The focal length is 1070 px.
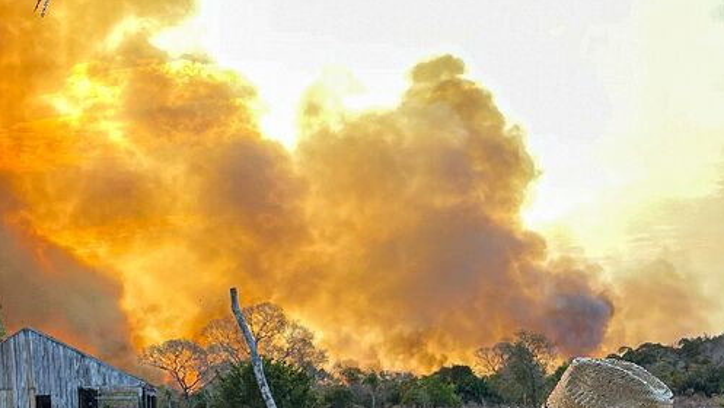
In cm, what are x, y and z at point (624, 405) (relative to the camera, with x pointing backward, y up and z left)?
(-242, -45, -57)

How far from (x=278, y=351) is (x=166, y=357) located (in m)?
10.9

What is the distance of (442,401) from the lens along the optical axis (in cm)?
5854

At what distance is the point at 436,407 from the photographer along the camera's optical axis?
6138 cm

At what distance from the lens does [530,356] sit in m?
65.1

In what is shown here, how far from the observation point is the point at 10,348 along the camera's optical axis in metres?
35.3

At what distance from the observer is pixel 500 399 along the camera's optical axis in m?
65.7

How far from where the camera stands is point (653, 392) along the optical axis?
2.44 metres

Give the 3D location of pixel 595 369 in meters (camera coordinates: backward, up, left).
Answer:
(-2.50, -0.38, -0.52)

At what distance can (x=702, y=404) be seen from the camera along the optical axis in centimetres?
5601

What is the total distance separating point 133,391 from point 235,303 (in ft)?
64.9

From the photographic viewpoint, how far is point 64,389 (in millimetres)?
35630

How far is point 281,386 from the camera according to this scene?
3287 cm

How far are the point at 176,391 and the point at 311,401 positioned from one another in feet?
135

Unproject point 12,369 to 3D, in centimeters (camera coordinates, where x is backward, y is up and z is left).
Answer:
(-3522, -560, 1184)
